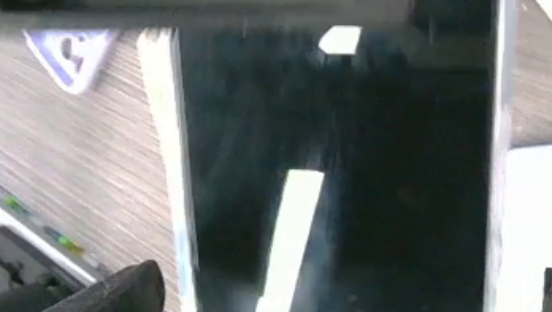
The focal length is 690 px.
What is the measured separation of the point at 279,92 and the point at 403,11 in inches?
1.31

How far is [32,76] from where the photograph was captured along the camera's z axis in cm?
52.4

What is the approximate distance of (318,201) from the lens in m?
0.157

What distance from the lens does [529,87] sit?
0.273 m

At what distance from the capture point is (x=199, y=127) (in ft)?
0.522

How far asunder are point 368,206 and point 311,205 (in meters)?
0.013

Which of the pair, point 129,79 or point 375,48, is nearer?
point 375,48

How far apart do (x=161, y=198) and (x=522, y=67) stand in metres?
0.253

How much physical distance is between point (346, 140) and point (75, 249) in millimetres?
414

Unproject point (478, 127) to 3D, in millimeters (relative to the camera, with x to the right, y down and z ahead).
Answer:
(43, -6, 142)

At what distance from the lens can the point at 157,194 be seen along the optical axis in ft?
1.470

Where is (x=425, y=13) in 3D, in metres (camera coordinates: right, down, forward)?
(0.031, -0.029, 0.140)

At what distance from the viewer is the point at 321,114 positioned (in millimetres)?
152

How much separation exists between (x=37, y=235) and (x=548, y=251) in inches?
16.08

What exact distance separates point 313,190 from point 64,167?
393 mm

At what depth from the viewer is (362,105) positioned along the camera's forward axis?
0.149m

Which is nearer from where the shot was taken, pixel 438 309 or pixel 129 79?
pixel 438 309

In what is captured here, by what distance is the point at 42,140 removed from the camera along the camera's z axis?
53.0 cm

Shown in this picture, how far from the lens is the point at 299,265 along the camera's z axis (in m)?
0.162

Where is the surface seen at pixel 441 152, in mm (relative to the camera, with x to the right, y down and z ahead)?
(36, -1, 146)
